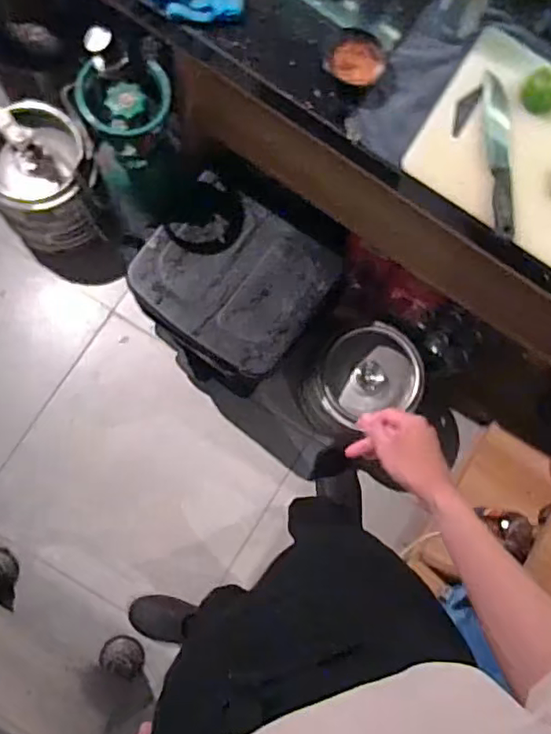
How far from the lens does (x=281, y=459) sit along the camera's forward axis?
143.0cm

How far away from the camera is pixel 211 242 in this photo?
108.0cm

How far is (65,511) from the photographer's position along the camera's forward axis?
1377 mm

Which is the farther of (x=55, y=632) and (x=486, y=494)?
(x=486, y=494)

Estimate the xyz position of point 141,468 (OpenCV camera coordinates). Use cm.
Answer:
(-32.1, 24.6, 142.1)

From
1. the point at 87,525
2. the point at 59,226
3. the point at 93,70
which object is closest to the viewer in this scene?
the point at 93,70

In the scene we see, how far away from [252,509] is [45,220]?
780 millimetres

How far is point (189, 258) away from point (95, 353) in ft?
1.609

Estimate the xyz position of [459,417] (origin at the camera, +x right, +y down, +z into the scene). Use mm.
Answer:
(459, 128, 1471)

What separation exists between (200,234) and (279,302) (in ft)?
0.612

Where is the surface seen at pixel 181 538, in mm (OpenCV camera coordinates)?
(-221, 405, 1383)

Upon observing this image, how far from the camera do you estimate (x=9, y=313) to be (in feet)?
4.888

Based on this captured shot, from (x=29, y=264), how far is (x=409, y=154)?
3.432ft

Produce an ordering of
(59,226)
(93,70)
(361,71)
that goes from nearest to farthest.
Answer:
(361,71)
(93,70)
(59,226)

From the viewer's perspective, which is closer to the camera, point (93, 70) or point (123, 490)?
point (93, 70)

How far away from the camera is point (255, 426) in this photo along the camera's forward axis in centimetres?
143.7

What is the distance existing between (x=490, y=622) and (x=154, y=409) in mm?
1072

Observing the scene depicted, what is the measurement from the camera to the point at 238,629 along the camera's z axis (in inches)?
48.95

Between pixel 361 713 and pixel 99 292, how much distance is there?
4.332 ft

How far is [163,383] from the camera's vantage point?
143.9cm

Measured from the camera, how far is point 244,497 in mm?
1412

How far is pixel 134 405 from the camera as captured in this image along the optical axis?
1.440 m

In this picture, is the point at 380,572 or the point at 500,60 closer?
the point at 500,60
